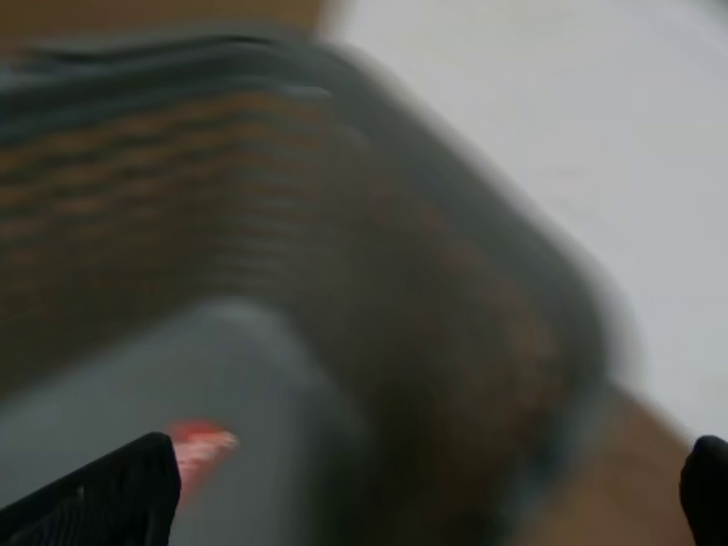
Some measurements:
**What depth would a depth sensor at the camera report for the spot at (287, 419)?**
Estimated at 44.7 cm.

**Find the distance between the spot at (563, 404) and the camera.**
Close to 25.0 cm.

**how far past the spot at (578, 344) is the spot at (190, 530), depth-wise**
That's about 11.0 cm.

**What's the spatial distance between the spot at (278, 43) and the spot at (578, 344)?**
Somewhere around 25.1 cm.

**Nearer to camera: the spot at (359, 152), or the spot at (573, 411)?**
The spot at (573, 411) is nearer the lens.

